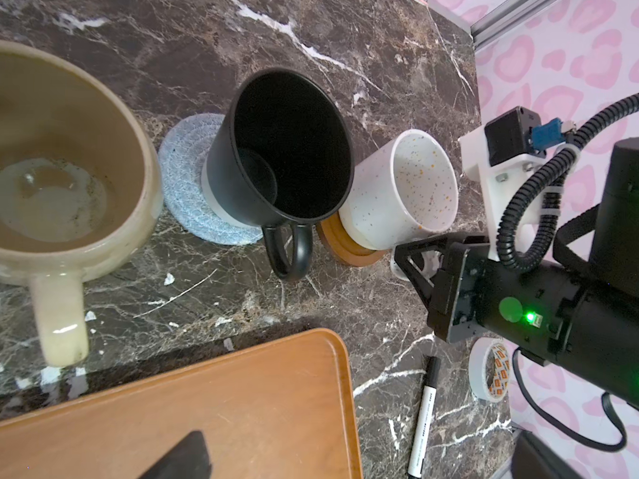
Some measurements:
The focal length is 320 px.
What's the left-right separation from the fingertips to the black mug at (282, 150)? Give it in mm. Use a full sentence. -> Compared with the fingertips, the black mug at (282, 150) sits off to the side by 59 mm left.
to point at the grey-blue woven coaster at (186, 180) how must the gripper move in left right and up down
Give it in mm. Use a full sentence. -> Centering the claw on the grey-blue woven coaster at (186, 180) means moving it 132 mm left and 32 mm up.
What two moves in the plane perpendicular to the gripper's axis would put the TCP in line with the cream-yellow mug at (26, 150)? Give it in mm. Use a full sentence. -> The sideways and vertical offset from the gripper's axis to the cream-yellow mug at (26, 150) is 197 mm left and 61 mm up.
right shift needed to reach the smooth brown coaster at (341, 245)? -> no
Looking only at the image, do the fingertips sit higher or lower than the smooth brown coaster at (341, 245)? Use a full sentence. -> The fingertips are lower in the image.
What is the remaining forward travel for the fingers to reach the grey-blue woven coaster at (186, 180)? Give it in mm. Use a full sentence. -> The fingertips would come level with the grey-blue woven coaster at (186, 180) after a forward move of 195 mm.
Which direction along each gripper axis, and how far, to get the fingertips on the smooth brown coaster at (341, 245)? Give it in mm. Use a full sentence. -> Using the gripper's own axes, the move from the fingertips to the smooth brown coaster at (341, 245) is 13 mm left, 45 mm down and 251 mm forward.
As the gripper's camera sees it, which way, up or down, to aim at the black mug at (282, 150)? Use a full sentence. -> Judging by the wrist camera, the tool tip reaches alignment with the black mug at (282, 150) by moving up.
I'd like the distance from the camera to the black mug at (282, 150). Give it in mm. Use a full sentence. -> Looking through the camera, the black mug at (282, 150) is about 269 mm away.
